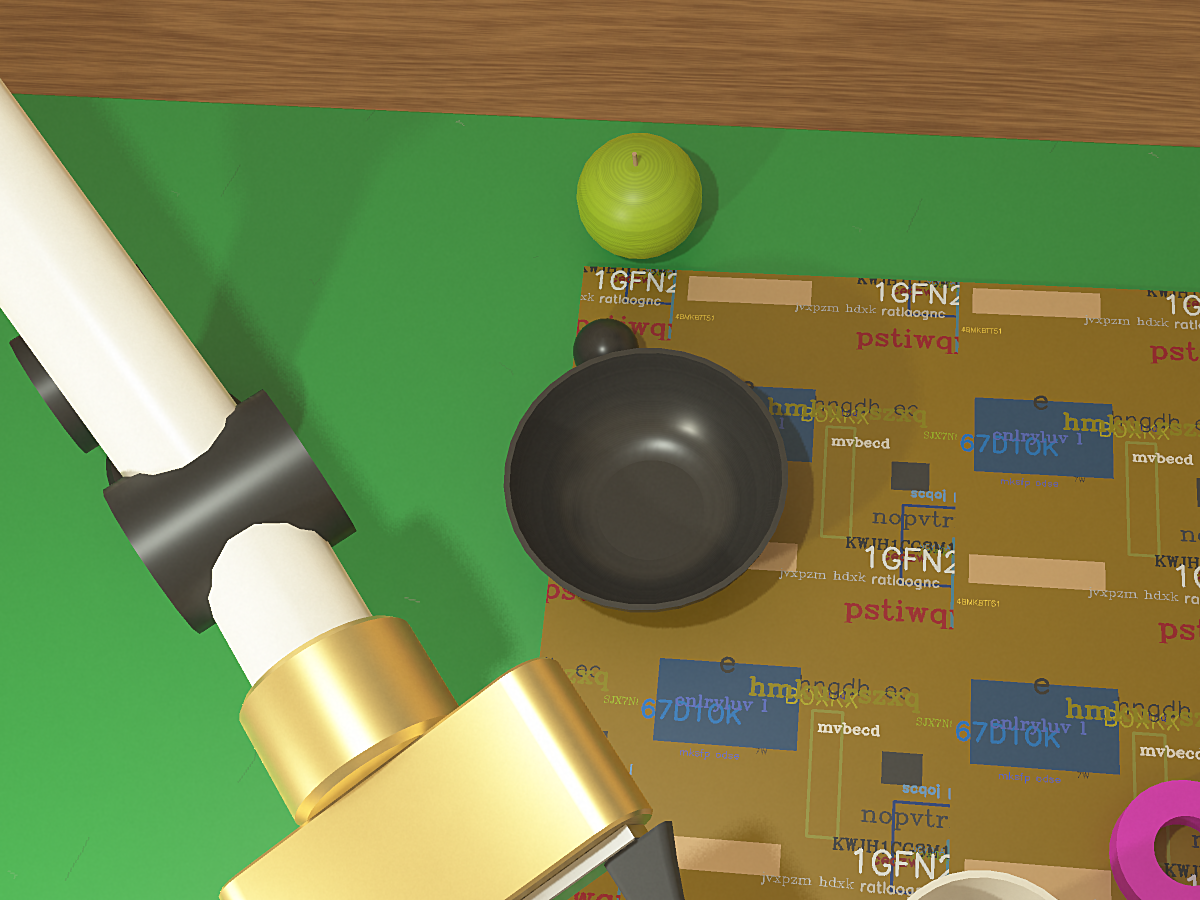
What distance is the surface at (1195, 615) from the camera at? Answer in a sentence.
The surface at (1195, 615) appears at a camera distance of 0.874 m.

What distance is the surface at (728, 263) from the camera at? Answer in a sentence.
The surface at (728, 263) appears at a camera distance of 0.980 m.

What distance is the bowl at pixel (646, 479) from the camera at? Answer in a sentence.
The bowl at pixel (646, 479) appears at a camera distance of 0.924 m.

What distance is the surface at (1133, 716) from the camera at? Answer in a sentence.
The surface at (1133, 716) appears at a camera distance of 0.856 m.

